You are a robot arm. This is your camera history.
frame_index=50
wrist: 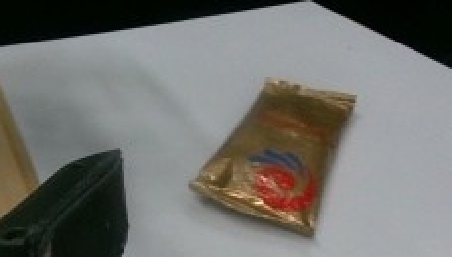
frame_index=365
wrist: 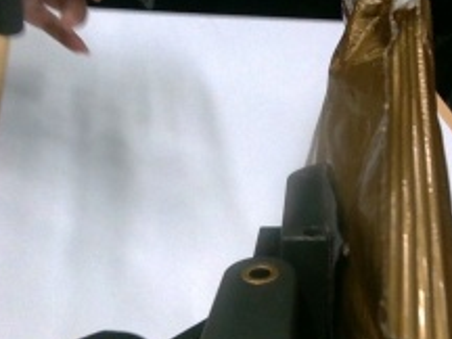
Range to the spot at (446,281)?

0.059m

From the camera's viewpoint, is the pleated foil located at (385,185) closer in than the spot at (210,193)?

yes

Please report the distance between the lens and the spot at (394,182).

0.067m

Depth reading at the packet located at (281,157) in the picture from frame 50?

0.337m

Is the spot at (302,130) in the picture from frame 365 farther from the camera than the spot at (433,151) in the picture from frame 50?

yes

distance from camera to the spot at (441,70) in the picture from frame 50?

0.542m

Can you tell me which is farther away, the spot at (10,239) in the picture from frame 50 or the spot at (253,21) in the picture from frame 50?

the spot at (253,21) in the picture from frame 50

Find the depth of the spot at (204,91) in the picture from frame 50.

0.471m

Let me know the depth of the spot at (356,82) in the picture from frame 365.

0.087m

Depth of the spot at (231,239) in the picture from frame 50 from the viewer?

0.297m

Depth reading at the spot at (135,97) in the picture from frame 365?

0.521m

